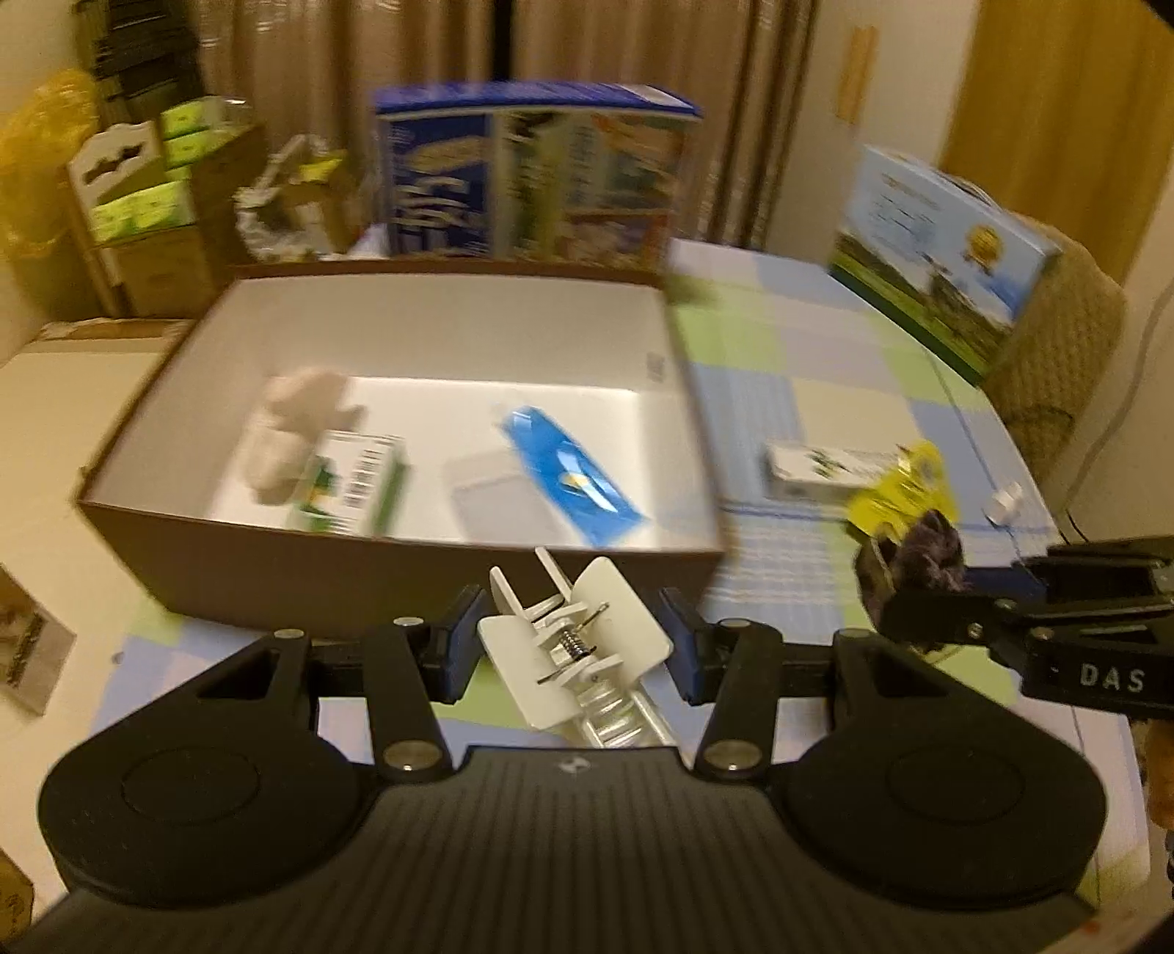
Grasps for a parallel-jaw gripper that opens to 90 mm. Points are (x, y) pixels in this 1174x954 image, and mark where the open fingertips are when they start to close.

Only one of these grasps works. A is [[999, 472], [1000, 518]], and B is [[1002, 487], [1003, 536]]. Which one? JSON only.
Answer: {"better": "B", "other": "finger_hits_object"}

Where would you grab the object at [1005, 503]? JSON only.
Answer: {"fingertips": [[989, 492], [1016, 528]]}

